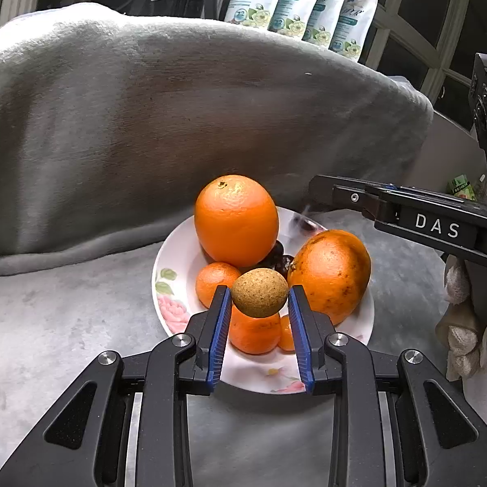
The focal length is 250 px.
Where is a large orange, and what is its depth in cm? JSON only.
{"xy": [236, 215], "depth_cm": 16.4}
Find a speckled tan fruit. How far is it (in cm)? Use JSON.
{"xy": [259, 292], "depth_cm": 11.3}
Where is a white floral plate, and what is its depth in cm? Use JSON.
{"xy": [272, 371], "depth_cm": 14.3}
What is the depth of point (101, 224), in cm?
19.1
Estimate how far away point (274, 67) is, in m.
0.17
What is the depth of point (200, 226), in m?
0.17
